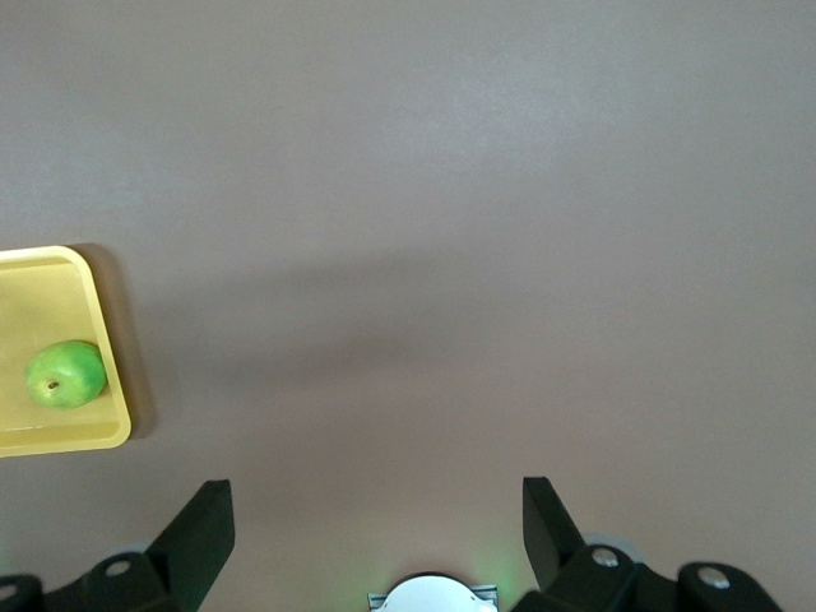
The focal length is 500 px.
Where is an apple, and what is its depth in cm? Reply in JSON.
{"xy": [66, 375], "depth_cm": 57.0}
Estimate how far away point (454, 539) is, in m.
0.68
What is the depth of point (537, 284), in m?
0.59
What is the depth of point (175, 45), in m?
0.54
